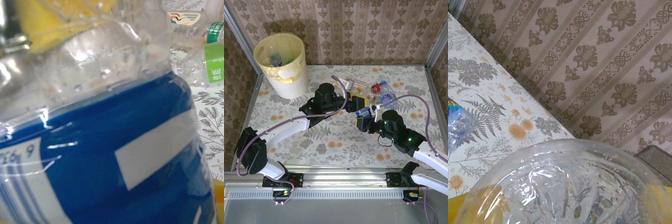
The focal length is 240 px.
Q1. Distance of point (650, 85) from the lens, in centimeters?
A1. 57.2 centimeters.

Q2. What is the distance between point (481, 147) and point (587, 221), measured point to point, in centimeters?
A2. 38.8 centimeters.

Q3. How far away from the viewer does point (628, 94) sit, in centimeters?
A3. 60.0 centimeters.

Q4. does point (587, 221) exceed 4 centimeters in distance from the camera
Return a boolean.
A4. True

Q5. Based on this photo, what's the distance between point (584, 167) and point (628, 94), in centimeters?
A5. 54.6 centimeters.

